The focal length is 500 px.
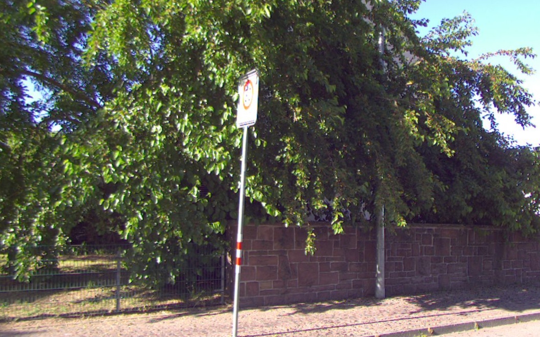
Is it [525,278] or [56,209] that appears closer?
[56,209]

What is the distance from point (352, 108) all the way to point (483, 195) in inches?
183

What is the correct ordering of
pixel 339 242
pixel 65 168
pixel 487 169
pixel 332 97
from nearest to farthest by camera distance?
pixel 65 168, pixel 332 97, pixel 339 242, pixel 487 169

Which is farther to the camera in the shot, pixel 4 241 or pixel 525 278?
pixel 525 278

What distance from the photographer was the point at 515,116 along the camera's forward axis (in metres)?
10.7

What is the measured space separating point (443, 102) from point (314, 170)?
3.61 meters

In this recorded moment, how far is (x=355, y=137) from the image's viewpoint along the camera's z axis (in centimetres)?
911

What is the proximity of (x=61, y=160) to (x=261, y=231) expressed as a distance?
11.5 feet

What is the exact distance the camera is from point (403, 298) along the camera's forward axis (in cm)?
914

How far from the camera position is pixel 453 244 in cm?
1116

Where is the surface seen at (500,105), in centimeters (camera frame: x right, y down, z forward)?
(430, -112, 932)

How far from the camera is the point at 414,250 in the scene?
10621 millimetres

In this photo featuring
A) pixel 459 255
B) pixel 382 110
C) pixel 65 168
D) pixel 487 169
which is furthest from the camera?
pixel 459 255

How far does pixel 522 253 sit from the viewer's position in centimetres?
1234

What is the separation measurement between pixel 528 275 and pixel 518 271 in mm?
404

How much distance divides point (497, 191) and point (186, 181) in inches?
245

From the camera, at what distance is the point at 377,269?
32.3ft

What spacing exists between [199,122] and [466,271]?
746cm

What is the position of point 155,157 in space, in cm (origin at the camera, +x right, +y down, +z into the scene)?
(-175, -16, 791)

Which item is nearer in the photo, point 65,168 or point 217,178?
point 65,168

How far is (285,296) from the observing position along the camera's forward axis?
9038 millimetres

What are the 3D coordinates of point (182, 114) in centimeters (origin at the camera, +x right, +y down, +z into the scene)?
(-121, -72, 719)

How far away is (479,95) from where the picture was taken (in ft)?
33.5
